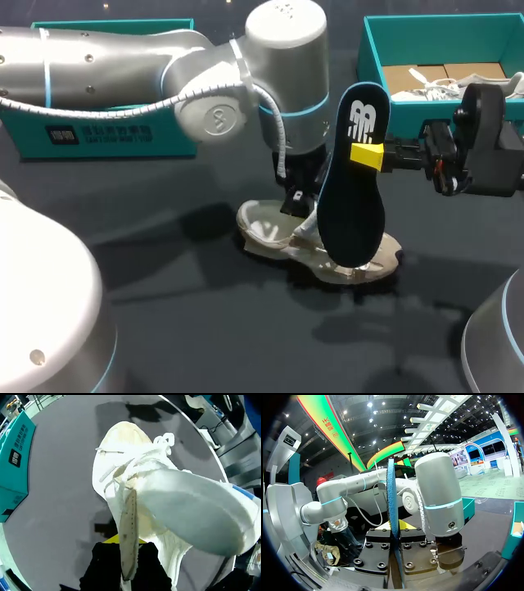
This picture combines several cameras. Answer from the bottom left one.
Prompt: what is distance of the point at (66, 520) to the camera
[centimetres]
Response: 17.5 cm.

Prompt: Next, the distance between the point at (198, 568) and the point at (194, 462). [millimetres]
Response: 307 mm.

